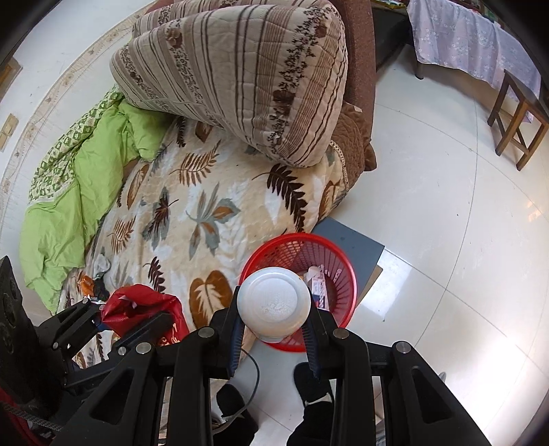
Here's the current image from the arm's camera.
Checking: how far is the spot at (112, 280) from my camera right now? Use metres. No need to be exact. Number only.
0.52
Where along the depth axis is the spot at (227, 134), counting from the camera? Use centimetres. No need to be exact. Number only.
55
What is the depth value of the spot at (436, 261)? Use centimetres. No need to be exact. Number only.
62
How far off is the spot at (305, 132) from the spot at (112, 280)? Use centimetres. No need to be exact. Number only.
67
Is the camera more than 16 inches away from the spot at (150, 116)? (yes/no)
Yes
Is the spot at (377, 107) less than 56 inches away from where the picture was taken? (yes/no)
Yes
